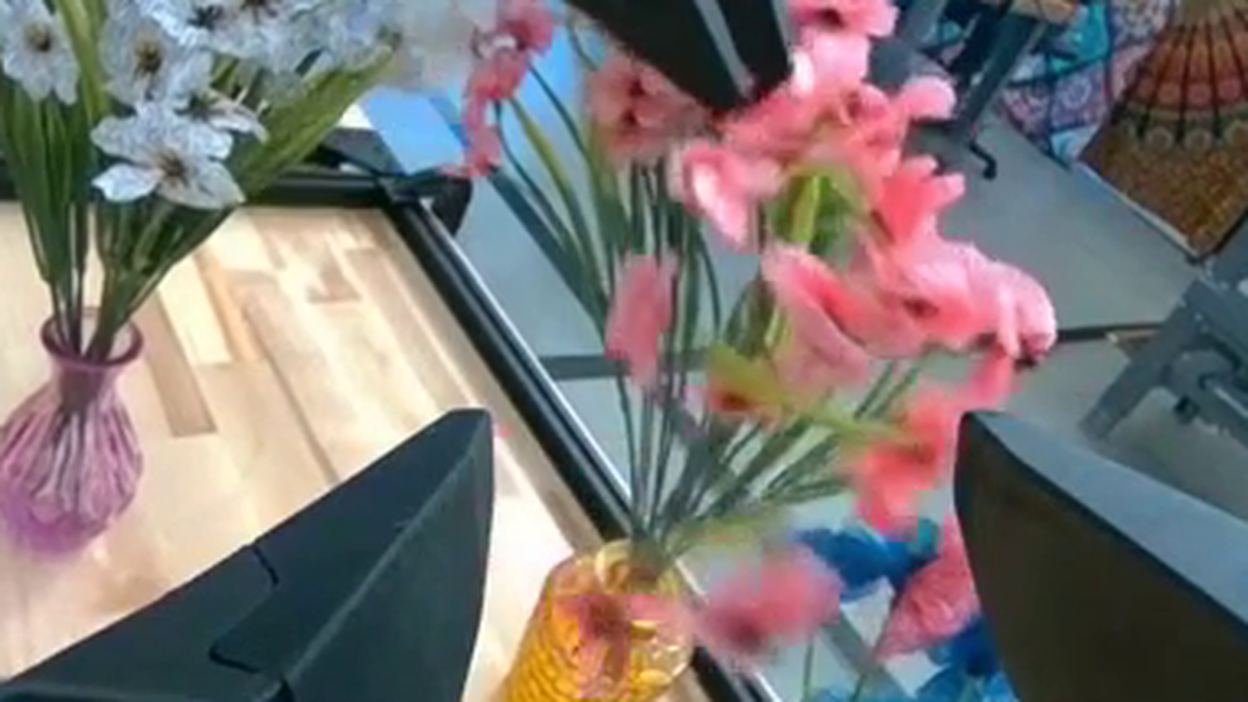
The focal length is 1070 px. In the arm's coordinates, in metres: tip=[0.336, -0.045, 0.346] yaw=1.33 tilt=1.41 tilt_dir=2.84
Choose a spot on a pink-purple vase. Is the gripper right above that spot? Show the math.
Pink-purple vase: at (63, 445)
Spot straight below the gripper: below the picture
Error right in the picture ≈ -0.156 m
Error up in the picture ≈ 0.255 m
Picture right, in the arm's axes = (cos(yaw), sin(yaw)) = (cos(1.33), sin(1.33)) = (0.238, 0.971)
Picture up, in the arm's axes = (-sin(yaw), cos(yaw)) = (-0.971, 0.238)
Move = error right × picture right + error up × picture up = -0.156 × (0.238, 0.971) + 0.255 × (-0.971, 0.238) = (-0.285, -0.091) m
Goal = tip + move = (0.336, -0.045) + (-0.285, -0.091) = (0.051, -0.136) m
Length of the move = √((-0.285)² + (-0.091)²) = 0.299 m
Lined up (within 0.02 m)? 0.299 ≥ 0.02, so no
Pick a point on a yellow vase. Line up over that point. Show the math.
Yellow vase: at (596, 670)
Spot straight below the gripper: below the picture
Error right in the picture ≈ 0.083 m
Error up in the picture ≈ 0.226 m
Picture right, in the arm's axes = (cos(yaw), sin(yaw)) = (cos(1.33), sin(1.33)) = (0.238, 0.971)
Picture up, in the arm's axes = (-sin(yaw), cos(yaw)) = (-0.971, 0.238)
Move = error right × picture right + error up × picture up = 0.083 × (0.238, 0.971) + 0.226 × (-0.971, 0.238) = (-0.200, 0.134) m
Goal = tip + move = (0.336, -0.045) + (-0.200, 0.134) = (0.136, 0.089) m
Length of the move = √((-0.200)² + 0.134²) = 0.241 m
Lined up before moving (within 0.02 m)? 0.241 ≥ 0.02, so no
